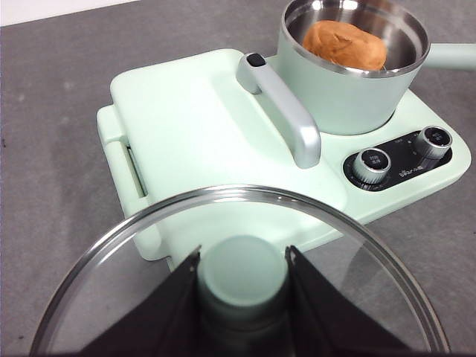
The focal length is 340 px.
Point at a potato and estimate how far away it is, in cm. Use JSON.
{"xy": [343, 45], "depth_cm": 35.6}
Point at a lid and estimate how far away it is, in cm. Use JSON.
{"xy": [238, 282], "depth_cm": 10.4}
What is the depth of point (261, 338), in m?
0.106
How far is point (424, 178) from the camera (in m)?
0.354
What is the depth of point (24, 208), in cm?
37.5
